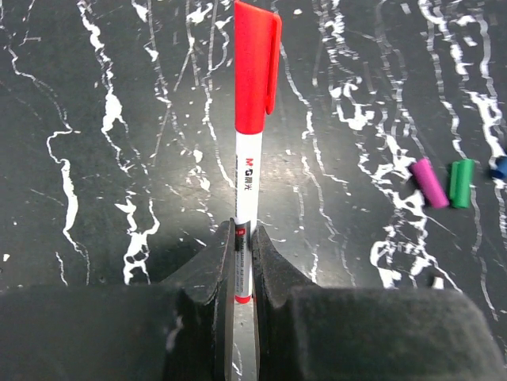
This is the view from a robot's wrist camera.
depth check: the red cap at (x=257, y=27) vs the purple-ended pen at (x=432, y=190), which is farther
purple-ended pen
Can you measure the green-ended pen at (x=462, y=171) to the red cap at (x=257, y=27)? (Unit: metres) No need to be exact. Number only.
0.24
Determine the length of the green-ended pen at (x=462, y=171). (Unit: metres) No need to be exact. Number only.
0.04
